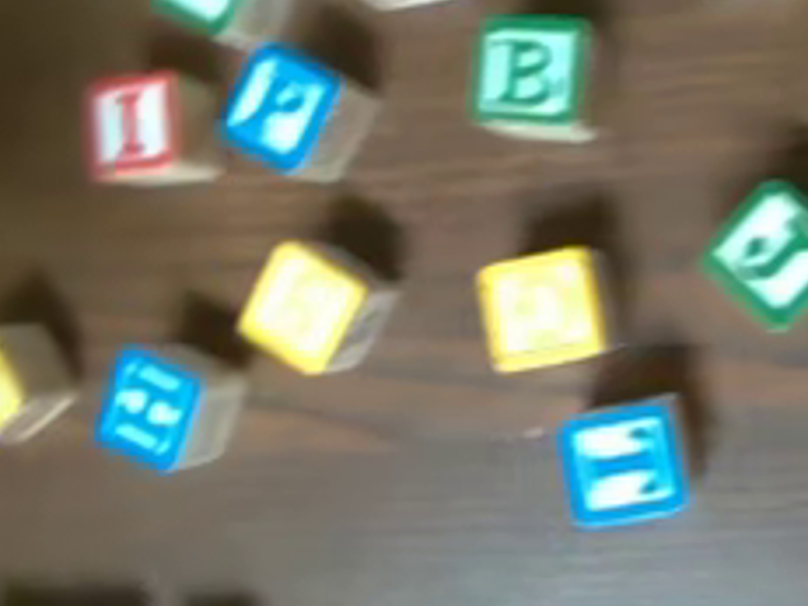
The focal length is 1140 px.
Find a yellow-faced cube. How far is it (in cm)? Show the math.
Position in the image: (543, 317)
Edge pixels: (483, 322), (603, 298)
Span in the image = √((603 - 483)² + (322 - 298)²) = 122 px
Real span ≈ 3.5 cm
Distance = focal length · real span / span in the image = 1140 · 3.5 / 122 = 32.7 cm
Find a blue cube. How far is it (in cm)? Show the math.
Position in the image: (620, 443)
Edge pixels: (568, 477), (685, 452)
Span in the image = √((685 - 568)² + (477 - 452)²) = 120 px
Real span ≈ 3.3 cm
Distance = focal length · real span / span in the image = 1140 · 3.3 / 120 = 31.4 cm
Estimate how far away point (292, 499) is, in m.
0.371
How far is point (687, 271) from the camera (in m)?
0.337
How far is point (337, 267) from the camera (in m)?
0.336
